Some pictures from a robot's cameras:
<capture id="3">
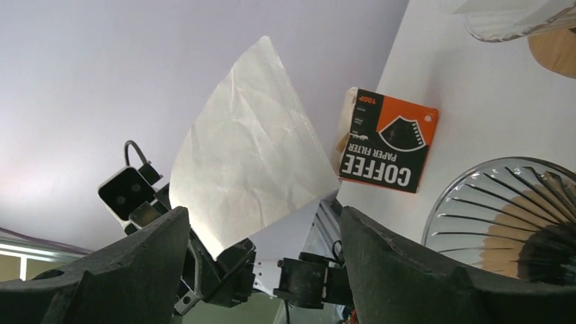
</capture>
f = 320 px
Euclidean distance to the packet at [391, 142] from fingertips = 14.7 in
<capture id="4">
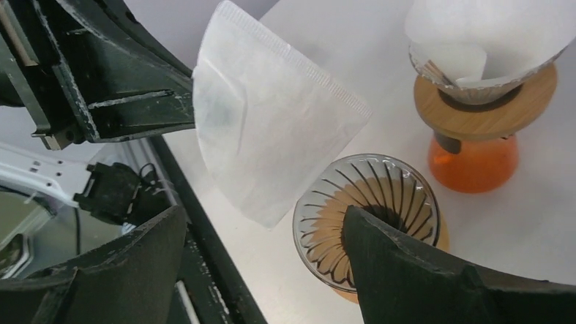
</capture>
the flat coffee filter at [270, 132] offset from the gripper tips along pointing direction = 2.3 in
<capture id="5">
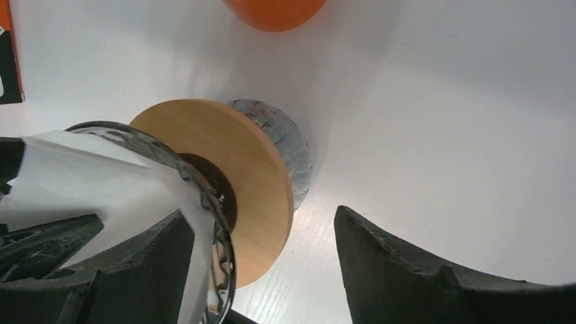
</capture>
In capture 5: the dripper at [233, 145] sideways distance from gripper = 0.7 in to the left
